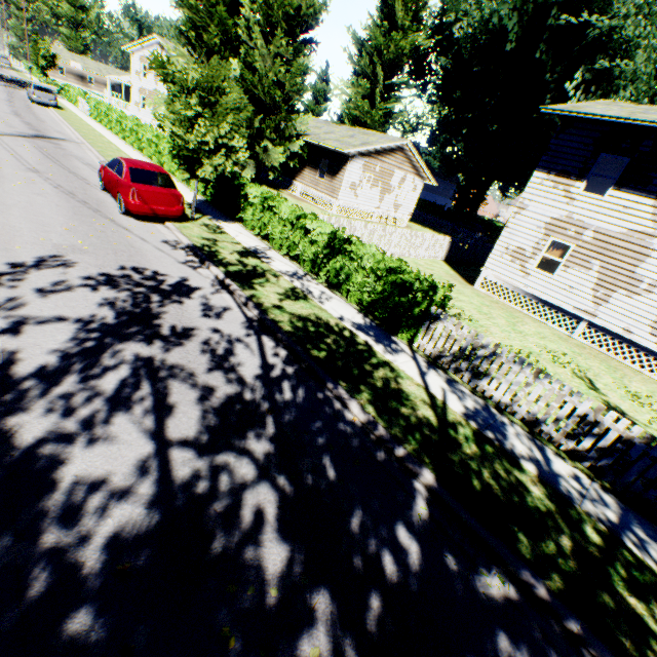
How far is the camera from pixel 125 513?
3408 mm

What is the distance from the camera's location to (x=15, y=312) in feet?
18.1

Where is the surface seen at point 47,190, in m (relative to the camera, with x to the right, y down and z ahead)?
(-9.60, -4.72, 11.23)

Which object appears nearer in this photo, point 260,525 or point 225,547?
point 225,547

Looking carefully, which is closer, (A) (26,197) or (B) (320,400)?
(B) (320,400)

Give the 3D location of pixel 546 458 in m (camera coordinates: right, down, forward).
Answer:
(4.15, 2.47, 6.24)

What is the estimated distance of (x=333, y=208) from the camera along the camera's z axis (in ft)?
85.4

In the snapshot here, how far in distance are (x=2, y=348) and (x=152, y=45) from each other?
53.4 metres

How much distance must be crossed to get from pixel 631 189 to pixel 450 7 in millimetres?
24308

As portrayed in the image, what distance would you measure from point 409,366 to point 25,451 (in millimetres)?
6703

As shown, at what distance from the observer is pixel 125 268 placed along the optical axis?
8055 millimetres

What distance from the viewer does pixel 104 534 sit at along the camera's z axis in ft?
10.5

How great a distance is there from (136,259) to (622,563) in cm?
1130

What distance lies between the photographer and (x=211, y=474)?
406cm

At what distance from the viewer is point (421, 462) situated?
16.9ft

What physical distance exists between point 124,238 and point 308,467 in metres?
8.87

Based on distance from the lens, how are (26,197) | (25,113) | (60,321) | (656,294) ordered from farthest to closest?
1. (25,113)
2. (656,294)
3. (26,197)
4. (60,321)

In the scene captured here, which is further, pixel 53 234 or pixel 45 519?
pixel 53 234

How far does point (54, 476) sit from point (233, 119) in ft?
38.3

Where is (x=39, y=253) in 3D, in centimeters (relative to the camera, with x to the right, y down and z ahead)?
(-656, -171, 746)

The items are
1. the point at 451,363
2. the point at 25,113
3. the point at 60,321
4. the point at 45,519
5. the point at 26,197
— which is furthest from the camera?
the point at 25,113

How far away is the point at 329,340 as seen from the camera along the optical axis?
772cm

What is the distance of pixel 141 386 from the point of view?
495 cm
